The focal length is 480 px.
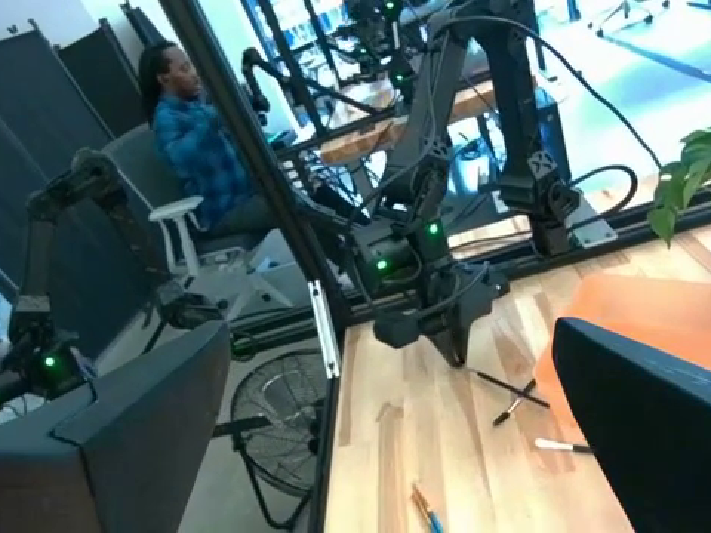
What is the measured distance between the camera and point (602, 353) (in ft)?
0.295

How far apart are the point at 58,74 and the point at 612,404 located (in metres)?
3.650

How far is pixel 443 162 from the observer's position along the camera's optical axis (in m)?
0.557

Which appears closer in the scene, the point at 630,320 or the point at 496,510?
the point at 496,510

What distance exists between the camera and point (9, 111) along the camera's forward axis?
2.593 metres

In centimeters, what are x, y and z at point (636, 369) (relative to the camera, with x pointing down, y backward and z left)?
(1.7, -8.1, -4.7)

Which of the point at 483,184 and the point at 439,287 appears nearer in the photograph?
the point at 439,287

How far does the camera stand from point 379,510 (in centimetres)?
52.7

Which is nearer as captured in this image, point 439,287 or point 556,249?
point 439,287

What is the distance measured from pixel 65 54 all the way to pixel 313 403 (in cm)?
318.6

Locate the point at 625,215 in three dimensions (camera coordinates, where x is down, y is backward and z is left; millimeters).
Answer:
(-80, -750, -422)

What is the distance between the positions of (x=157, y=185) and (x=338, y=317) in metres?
1.835

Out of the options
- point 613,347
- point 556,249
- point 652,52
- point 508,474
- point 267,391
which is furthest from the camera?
point 652,52

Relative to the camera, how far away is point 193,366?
0.086 meters

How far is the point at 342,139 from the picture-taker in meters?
1.784

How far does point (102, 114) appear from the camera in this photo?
336.4 centimetres

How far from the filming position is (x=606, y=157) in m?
2.562

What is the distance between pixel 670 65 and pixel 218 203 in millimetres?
3221

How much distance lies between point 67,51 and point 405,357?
359.9 cm

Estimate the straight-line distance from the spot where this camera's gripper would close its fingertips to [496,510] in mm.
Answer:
451

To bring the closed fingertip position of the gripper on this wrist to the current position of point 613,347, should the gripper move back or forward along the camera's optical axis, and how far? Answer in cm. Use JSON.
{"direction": "back", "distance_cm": 2.0}

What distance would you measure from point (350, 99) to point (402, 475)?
164.5cm

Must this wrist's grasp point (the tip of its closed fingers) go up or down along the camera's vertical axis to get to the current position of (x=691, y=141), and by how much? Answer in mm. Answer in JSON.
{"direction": "up", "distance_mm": 149}

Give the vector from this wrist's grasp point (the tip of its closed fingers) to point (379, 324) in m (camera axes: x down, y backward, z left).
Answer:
(0.054, -0.492, -0.019)

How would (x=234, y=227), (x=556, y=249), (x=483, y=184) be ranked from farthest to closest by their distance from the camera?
1. (x=483, y=184)
2. (x=234, y=227)
3. (x=556, y=249)

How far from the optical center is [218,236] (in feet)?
7.558

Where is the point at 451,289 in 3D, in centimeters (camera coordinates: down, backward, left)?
(2.7, -58.5, -11.5)
